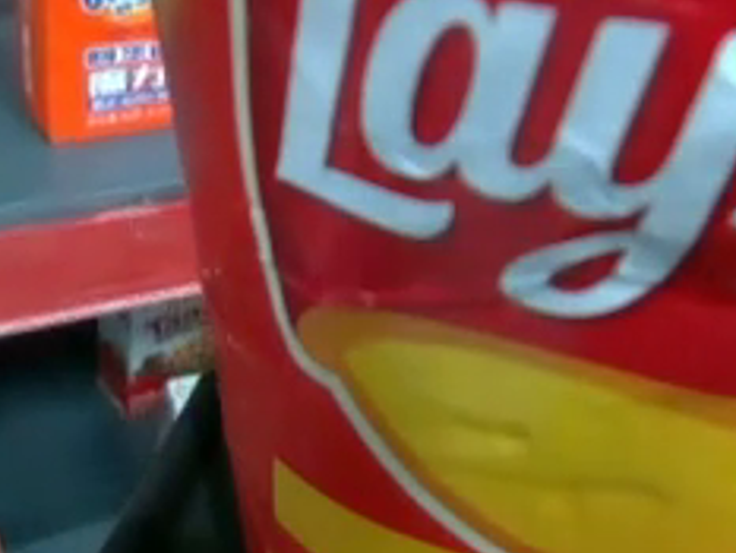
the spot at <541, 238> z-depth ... 5.0 centimeters
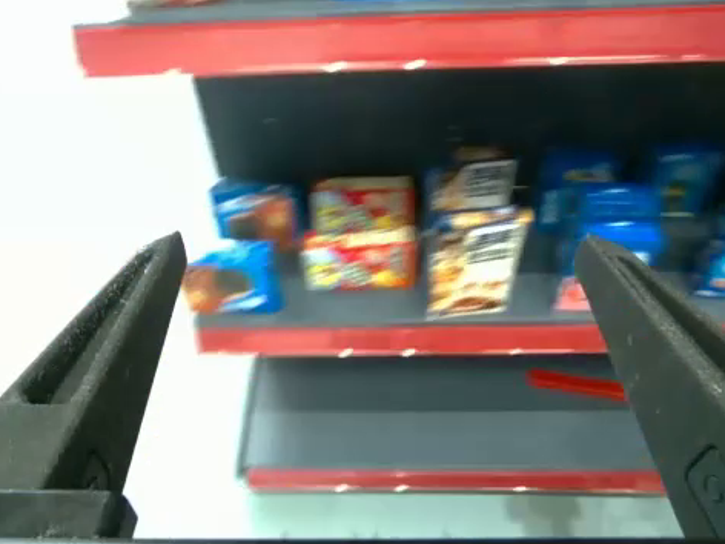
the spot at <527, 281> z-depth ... 75.7 centimeters
